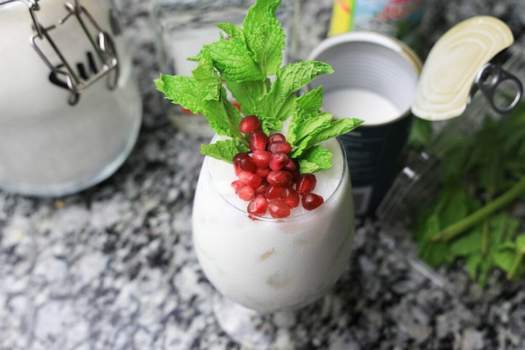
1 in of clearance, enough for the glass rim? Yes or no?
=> no
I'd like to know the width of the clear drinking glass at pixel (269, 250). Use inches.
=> Around 3.5 in, I'd say.
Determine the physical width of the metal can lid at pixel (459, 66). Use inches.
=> Maybe 2.9 in.
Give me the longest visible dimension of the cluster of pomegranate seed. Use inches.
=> Best guess, 2.0 in.
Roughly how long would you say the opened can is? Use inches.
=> Maybe 4.5 in.
